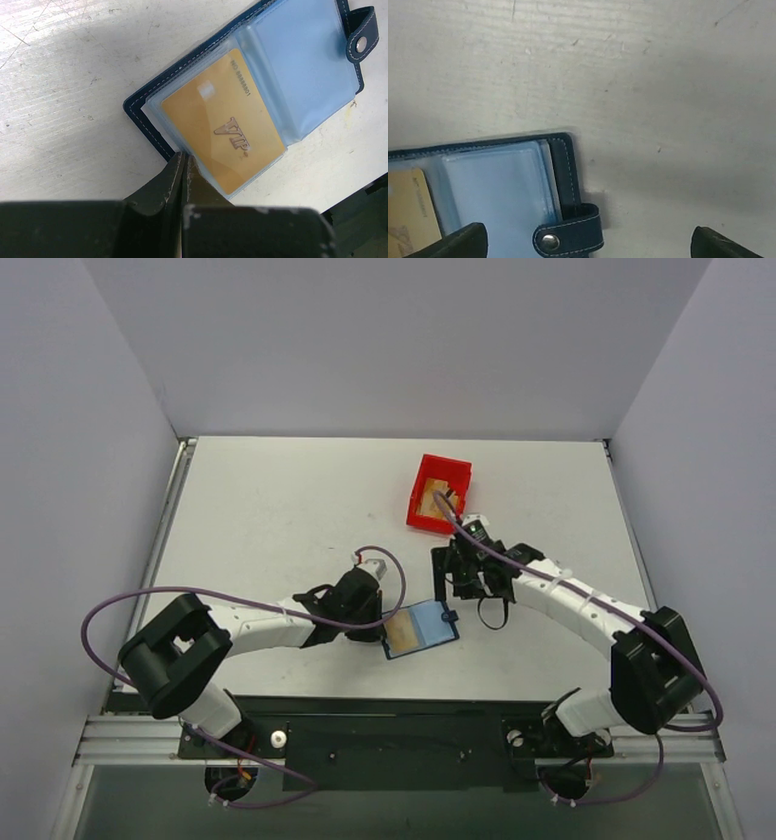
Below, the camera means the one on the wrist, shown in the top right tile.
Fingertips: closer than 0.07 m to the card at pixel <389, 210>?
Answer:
no
